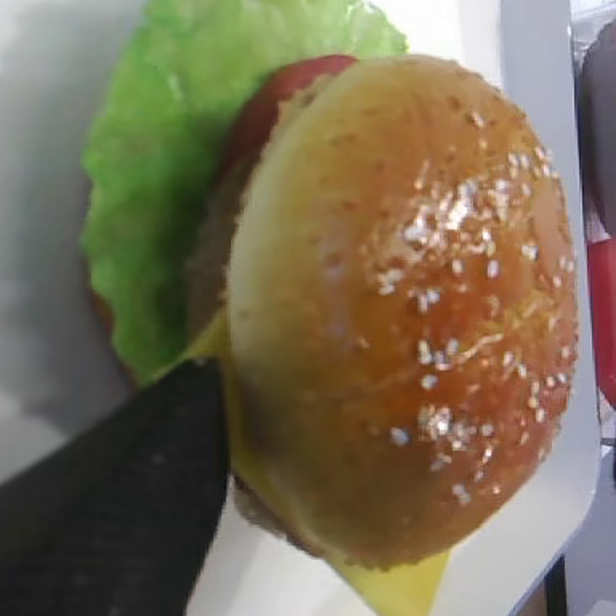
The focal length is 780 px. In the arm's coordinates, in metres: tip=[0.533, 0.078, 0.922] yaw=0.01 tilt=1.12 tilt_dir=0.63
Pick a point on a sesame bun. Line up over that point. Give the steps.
Sesame bun: at (405, 308)
Going straight down, the gripper lands at: (423, 440)
Error right in the image ≈ -0.013 m
Error up in the image ≈ 0.019 m
Image right, in the arm's axes = (cos(yaw), sin(yaw)) = (cos(0.01), sin(0.01)) = (1.000, 0.010)
Image up, in the arm's axes = (-sin(yaw), cos(yaw)) = (-0.010, 1.000)
Move = error right · image right + error up · image up = -0.013 · (1.000, 0.010) + 0.019 · (-0.010, 1.000) = (-0.013, 0.019) m
Target = tip + move = (0.533, 0.078) + (-0.013, 0.019) = (0.520, 0.097) m
Length of the move = √((-0.013)² + 0.019²) = 0.023 m
Lined up already (within 0.02 m)? 0.023 ≥ 0.02, so no
